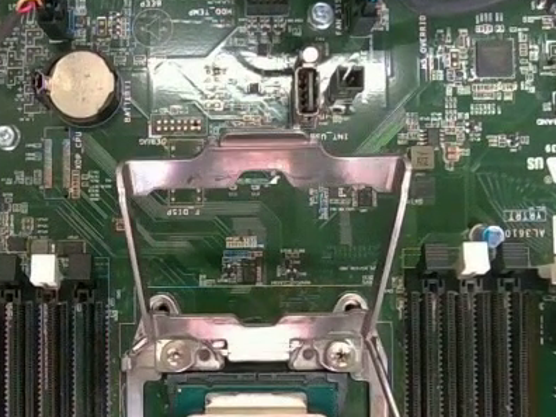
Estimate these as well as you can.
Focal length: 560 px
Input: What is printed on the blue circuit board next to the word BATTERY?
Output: The board is green, not blue.
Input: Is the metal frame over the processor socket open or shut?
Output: It's open.
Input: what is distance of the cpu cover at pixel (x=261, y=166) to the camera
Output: 16.2 cm
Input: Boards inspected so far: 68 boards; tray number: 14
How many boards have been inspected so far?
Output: 68 boards
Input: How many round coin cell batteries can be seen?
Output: One
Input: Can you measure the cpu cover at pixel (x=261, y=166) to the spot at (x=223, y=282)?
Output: 3.6 cm
